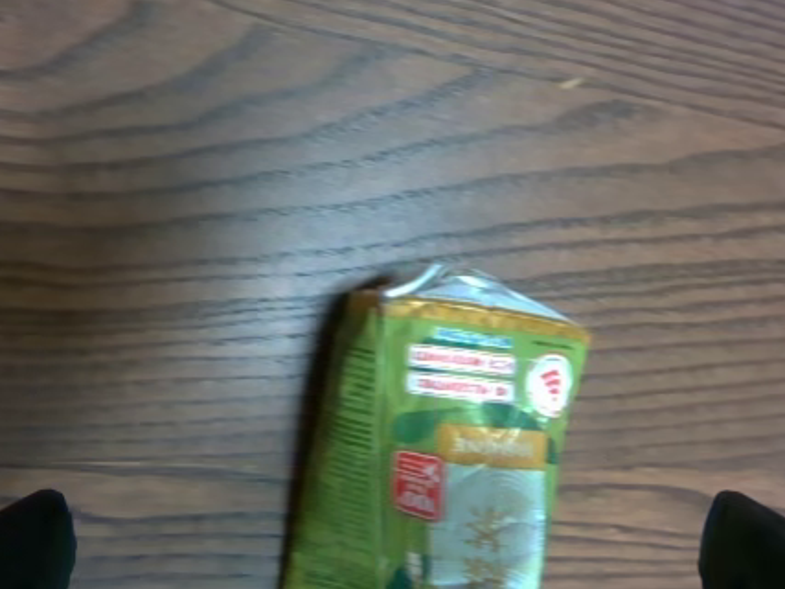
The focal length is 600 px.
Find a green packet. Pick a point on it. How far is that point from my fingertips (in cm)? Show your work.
Where the fingertips would meet: pixel (372, 526), depth ≈ 9.5 cm
Green packet: pixel (414, 564), depth ≈ 13.8 cm
Forward = object depth − fingertip depth = 13.8 − 9.5 = 4.3 cm
Right of the fingertips ≈ 0.9 cm
Down from the fingertips ≈ 2.4 cm
Total distance = √(forward² + right² + down²) = √(4.3² + 0.9² + 2.4²) = 5.0 cm
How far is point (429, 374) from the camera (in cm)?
13.2
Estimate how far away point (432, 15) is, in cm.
17.4
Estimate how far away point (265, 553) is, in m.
0.167
